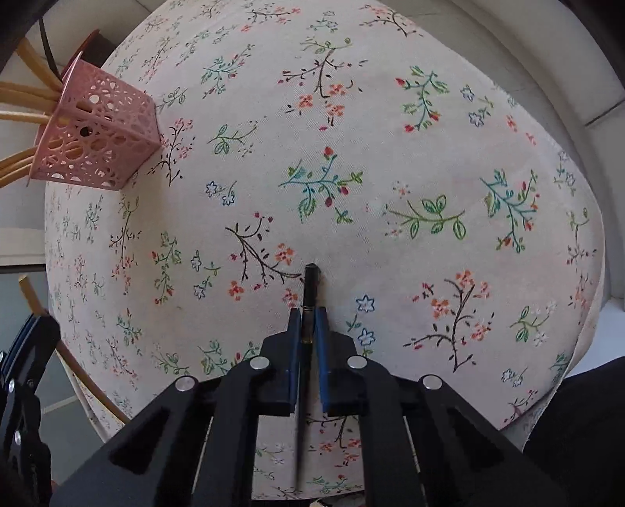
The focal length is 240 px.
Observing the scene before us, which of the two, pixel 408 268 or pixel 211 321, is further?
pixel 211 321

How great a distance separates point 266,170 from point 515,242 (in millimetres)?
149

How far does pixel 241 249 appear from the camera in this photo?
0.440 feet

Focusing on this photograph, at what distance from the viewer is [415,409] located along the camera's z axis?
63 millimetres

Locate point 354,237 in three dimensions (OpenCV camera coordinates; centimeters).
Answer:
(2.3, -1.0, 12.0)

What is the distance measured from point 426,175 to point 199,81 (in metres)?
0.184

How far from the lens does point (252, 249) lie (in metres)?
0.133

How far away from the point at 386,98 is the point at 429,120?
0.091 feet

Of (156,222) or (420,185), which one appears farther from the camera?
(156,222)

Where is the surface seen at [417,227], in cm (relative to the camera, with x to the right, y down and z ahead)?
(5.5, -1.5, 11.3)

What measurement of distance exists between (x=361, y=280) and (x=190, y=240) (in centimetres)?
10.8

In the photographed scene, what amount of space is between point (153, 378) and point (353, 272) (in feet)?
0.630

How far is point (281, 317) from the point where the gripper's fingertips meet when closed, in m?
0.016

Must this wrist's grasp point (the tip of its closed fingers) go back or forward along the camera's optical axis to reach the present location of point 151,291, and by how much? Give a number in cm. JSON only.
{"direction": "forward", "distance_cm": 2.5}

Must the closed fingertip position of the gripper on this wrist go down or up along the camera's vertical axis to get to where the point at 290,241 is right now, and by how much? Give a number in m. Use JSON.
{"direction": "up", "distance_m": 0.045}

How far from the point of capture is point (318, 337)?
9.5 centimetres

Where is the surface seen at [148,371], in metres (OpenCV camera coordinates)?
(-0.142, 0.101, 0.161)

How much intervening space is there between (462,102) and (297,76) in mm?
106

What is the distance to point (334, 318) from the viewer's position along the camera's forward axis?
0.124 meters

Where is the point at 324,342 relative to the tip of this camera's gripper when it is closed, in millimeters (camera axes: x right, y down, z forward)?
(5, -3, -39)

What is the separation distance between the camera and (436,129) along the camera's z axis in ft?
0.349

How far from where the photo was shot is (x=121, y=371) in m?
0.174

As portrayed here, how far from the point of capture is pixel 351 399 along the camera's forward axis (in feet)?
0.215

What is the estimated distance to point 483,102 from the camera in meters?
0.096
